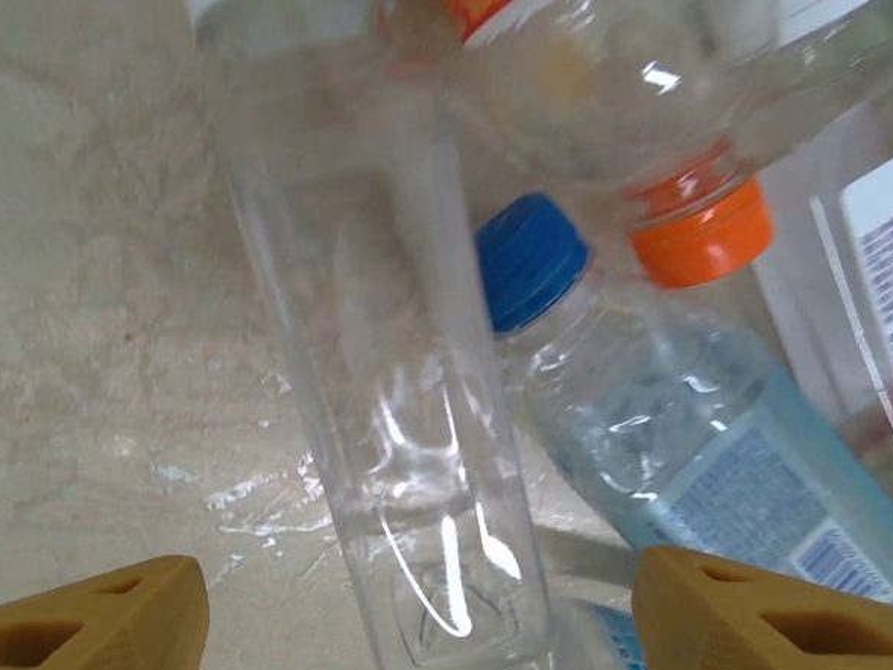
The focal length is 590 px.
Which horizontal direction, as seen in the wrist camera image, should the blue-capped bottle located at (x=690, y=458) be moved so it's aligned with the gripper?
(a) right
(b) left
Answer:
b
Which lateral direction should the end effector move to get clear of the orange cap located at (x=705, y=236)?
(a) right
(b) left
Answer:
b
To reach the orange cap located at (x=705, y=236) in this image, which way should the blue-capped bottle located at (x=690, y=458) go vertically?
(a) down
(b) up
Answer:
b
